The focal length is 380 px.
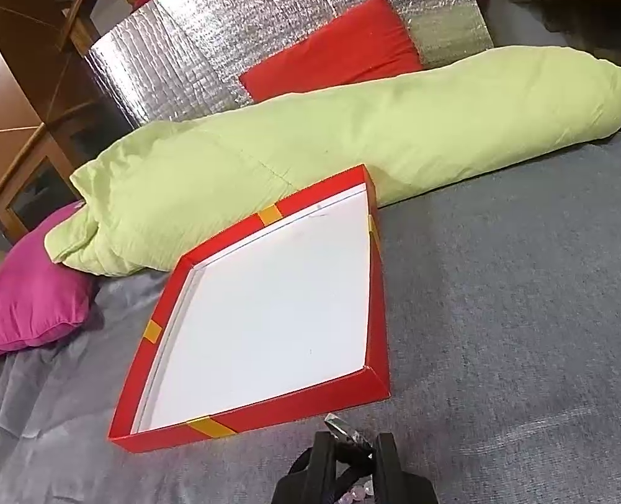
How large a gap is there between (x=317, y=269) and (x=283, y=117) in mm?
209

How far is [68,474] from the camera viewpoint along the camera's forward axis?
309mm

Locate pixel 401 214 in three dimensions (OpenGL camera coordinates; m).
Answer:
(0.089, 0.040, -0.374)

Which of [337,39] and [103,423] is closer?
[103,423]

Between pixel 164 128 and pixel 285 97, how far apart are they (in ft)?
0.809

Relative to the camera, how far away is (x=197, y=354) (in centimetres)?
34.3

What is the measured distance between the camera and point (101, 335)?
22.88 inches

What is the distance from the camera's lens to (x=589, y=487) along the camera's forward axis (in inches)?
4.31

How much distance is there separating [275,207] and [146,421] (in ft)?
0.878

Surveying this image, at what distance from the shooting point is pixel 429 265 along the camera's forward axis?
0.289m

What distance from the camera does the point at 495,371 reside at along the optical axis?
186 mm

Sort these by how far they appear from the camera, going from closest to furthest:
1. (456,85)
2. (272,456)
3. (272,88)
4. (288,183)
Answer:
(272,456)
(456,85)
(288,183)
(272,88)

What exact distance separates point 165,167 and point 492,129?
386 millimetres

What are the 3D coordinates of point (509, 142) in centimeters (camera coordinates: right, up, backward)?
(19.3, 12.1, -34.0)

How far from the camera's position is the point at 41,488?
317mm

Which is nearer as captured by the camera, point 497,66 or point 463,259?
point 463,259

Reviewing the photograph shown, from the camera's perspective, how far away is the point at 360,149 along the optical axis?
399 mm

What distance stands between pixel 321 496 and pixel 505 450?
12.1cm

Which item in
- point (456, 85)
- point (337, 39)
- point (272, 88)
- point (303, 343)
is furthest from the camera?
point (272, 88)

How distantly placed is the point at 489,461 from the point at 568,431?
0.043 meters

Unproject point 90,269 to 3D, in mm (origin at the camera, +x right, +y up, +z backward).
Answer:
(-362, -8, -558)

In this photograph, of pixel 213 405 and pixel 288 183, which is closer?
pixel 213 405

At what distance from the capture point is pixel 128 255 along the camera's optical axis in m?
0.490
